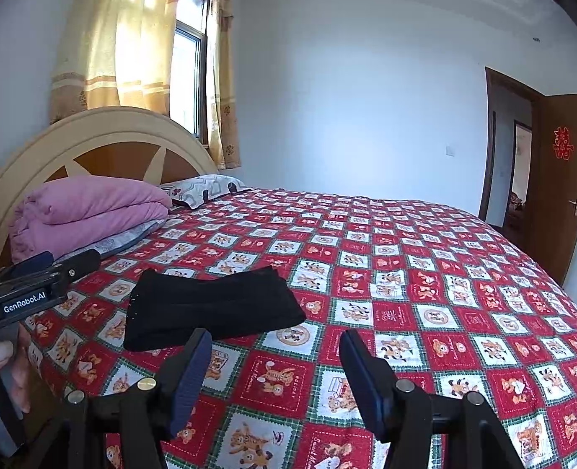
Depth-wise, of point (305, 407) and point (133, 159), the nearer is point (305, 407).
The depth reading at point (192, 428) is 22.0 cm.
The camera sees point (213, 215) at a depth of 103.3 cm.
